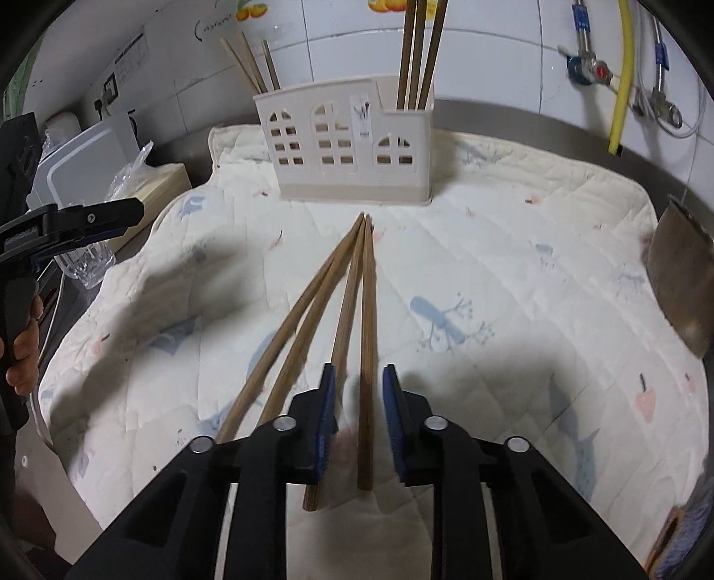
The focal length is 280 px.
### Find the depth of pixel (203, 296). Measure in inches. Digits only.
8.6

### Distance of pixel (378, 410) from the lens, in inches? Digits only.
5.3

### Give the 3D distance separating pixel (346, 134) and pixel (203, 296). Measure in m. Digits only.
0.206

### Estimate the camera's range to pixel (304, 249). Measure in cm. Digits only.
24.5

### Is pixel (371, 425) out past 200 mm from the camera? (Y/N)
N

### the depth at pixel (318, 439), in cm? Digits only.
7.5

